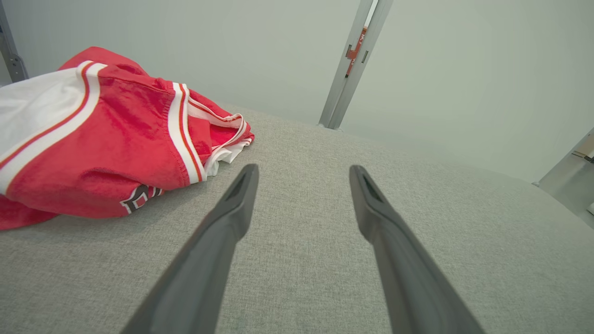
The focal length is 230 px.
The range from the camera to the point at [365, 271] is 0.219 m.
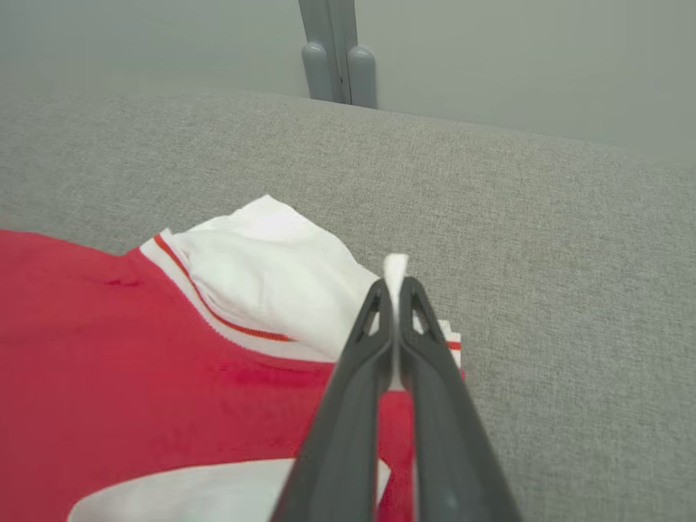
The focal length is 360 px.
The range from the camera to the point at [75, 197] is 0.230 m.
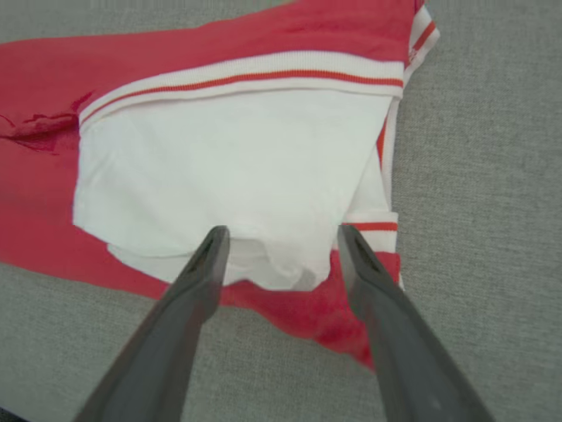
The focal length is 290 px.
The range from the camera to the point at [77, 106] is 0.154 m.
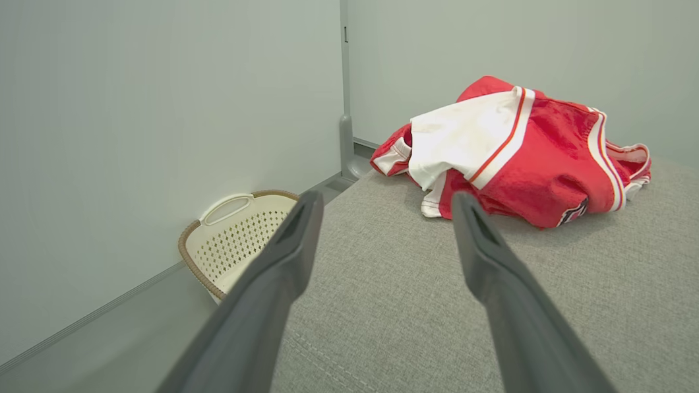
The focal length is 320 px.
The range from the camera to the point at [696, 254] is 0.245 m.
